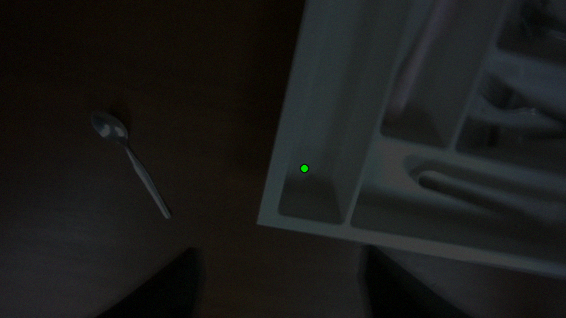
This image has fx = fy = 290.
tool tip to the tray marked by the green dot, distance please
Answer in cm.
24
